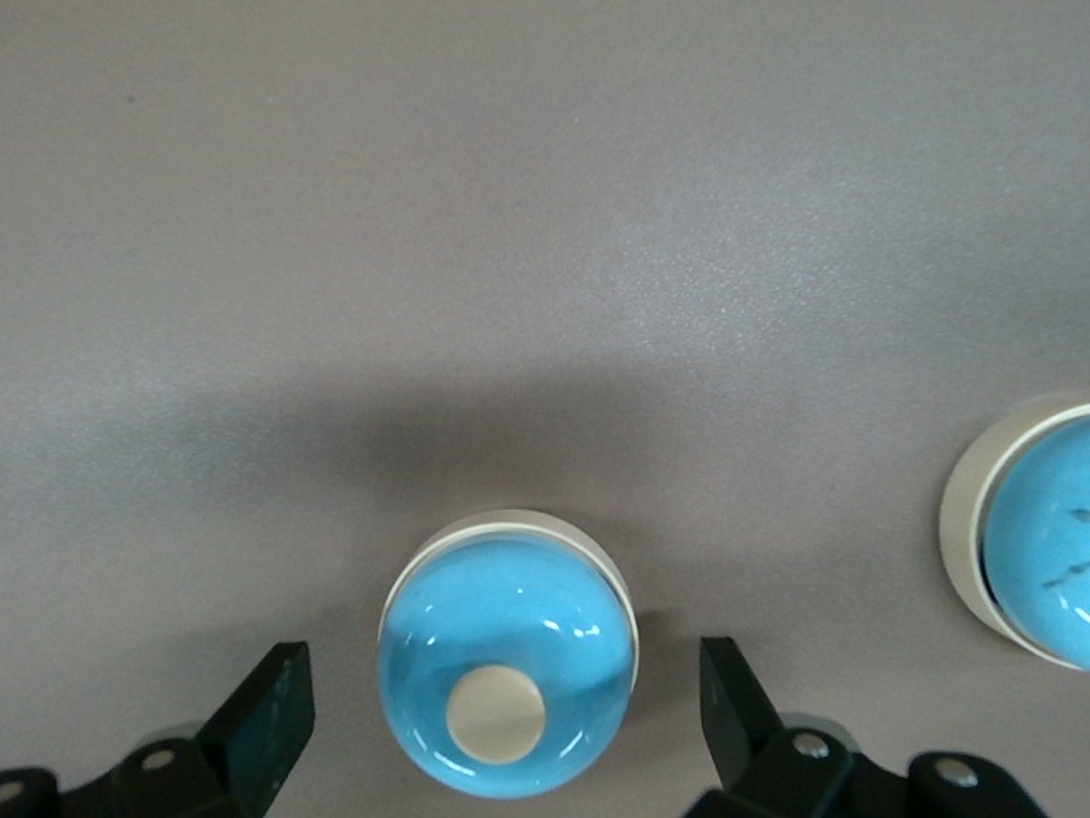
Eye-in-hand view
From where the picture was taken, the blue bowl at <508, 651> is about 5.3 inches away.
